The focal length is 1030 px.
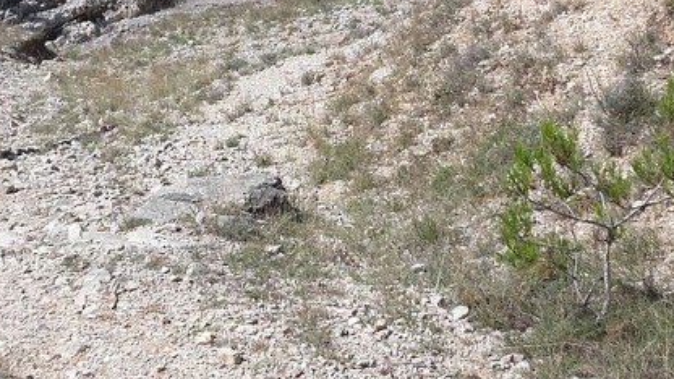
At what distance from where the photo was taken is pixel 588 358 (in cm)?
491

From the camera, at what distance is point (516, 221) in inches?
194

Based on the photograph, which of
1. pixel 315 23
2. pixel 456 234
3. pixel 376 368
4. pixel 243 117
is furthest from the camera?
pixel 315 23

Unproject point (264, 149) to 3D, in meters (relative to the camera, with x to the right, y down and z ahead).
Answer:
(-0.57, -0.32, 8.09)

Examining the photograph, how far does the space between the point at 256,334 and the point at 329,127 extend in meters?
3.17

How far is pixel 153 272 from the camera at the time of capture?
5898mm

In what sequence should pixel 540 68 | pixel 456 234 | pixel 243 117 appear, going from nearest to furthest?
pixel 456 234 < pixel 540 68 < pixel 243 117

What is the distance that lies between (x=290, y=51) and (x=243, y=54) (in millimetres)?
723

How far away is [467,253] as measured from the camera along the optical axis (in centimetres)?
596

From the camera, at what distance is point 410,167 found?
708 centimetres

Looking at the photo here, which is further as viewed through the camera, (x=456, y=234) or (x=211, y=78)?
(x=211, y=78)

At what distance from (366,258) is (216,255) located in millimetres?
890

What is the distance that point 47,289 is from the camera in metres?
5.86

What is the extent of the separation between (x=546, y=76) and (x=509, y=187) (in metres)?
2.34

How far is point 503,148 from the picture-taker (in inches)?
267

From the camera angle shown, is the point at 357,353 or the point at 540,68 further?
the point at 540,68

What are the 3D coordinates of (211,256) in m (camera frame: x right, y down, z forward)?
(-0.74, 0.39, 6.09)

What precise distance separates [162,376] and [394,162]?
2876 millimetres

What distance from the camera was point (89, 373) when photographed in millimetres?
4964

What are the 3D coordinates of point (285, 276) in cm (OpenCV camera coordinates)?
(-29, 49, 591)

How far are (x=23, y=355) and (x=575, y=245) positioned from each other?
2.80 m

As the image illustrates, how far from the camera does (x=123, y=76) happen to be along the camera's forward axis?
36.9ft

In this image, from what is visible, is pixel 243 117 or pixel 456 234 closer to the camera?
pixel 456 234
